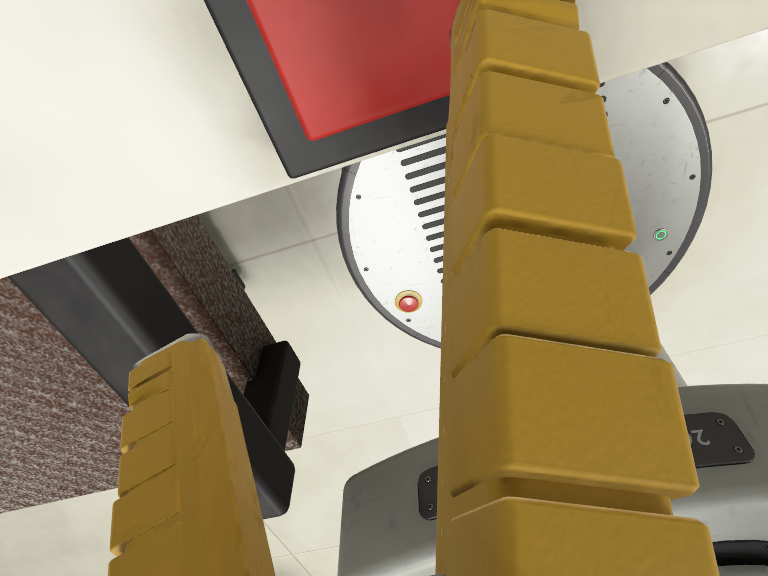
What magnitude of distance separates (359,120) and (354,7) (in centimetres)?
2.5

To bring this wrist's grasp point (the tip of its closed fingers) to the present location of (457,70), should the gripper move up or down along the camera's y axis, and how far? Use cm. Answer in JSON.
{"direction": "up", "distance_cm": 3.5}

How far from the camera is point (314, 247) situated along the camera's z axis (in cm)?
112.2

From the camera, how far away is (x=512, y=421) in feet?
0.135

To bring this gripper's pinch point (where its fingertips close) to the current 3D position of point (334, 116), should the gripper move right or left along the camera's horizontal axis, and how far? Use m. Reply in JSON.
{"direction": "left", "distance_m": 0.020}

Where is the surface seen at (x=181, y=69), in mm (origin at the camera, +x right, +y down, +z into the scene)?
(-69, -74, 177)

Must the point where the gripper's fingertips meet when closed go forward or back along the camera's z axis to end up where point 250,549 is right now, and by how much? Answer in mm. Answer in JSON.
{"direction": "back", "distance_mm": 50}

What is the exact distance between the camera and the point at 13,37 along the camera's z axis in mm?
171

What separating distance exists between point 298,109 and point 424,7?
0.125 ft

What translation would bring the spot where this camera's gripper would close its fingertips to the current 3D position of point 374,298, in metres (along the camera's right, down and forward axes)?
(-0.024, 0.017, 0.752)

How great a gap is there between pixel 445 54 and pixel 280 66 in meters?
0.039

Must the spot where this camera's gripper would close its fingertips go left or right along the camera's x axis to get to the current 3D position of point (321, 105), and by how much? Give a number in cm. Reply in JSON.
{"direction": "left", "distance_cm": 2.3}

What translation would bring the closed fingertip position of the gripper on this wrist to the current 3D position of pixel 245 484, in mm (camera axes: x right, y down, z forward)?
(-36, 40, -33)

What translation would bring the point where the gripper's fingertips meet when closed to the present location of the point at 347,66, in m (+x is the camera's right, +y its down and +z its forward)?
(-0.016, -0.054, -0.017)

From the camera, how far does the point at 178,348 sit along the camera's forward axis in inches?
5.58

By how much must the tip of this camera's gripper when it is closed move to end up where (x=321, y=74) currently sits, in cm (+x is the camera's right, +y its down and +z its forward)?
(-2.3, -5.2, -1.6)

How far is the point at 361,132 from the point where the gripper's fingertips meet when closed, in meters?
0.055

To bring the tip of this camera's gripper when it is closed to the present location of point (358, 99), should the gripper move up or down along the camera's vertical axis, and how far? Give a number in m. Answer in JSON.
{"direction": "up", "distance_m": 0.047}

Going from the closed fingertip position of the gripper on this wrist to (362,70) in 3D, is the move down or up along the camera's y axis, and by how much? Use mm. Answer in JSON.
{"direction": "up", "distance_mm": 53}

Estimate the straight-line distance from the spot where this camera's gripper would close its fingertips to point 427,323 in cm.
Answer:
79.0
